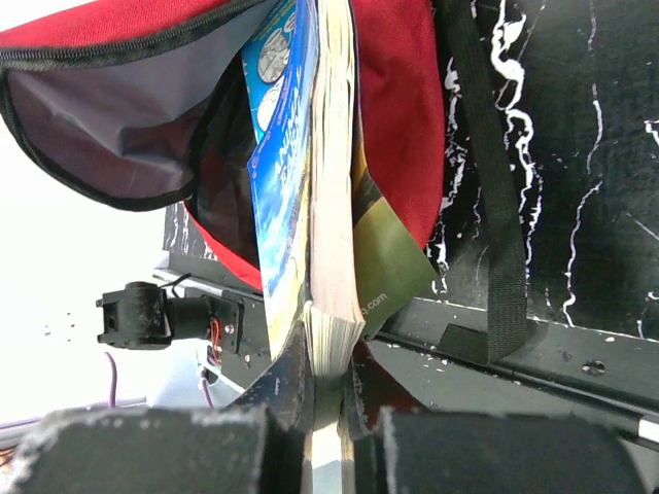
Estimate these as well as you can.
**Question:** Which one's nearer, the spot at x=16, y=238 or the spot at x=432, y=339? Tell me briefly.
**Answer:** The spot at x=432, y=339, it seems.

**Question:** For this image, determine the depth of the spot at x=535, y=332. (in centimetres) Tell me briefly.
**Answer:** Close to 26.4 centimeters.

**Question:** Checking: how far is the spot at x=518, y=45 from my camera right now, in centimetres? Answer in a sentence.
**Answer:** Its depth is about 27.0 centimeters.

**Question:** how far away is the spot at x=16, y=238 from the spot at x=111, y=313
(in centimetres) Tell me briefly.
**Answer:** ~34.1 centimeters

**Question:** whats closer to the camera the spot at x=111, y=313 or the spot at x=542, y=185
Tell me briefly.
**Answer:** the spot at x=542, y=185

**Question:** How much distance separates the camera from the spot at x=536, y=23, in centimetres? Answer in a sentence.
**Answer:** The depth is 26.1 centimeters.

